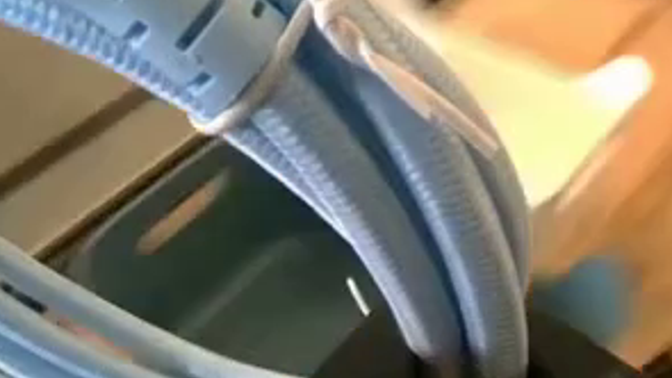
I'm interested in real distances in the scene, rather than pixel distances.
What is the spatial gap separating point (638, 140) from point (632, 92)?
0.100m

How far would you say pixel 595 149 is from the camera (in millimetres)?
347

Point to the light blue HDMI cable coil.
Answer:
(115, 215)

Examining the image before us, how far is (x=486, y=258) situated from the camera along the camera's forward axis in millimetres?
78

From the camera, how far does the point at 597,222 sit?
0.416 metres

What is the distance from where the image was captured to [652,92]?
0.496 m

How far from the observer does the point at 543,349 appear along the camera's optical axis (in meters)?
0.084

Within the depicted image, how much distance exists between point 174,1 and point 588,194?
357 mm

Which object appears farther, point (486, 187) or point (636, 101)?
point (636, 101)

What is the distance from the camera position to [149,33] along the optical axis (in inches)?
2.59

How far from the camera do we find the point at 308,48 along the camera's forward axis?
0.071 m

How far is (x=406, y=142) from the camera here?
0.241ft

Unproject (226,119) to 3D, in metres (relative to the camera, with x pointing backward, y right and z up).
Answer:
(-0.070, -0.010, 0.006)

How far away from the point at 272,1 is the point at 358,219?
2.3 centimetres

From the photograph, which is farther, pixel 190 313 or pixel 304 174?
pixel 190 313

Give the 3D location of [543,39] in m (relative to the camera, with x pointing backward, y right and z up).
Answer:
(-0.549, 0.157, 0.113)

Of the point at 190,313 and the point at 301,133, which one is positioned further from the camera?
the point at 190,313

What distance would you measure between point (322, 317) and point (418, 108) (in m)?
0.319
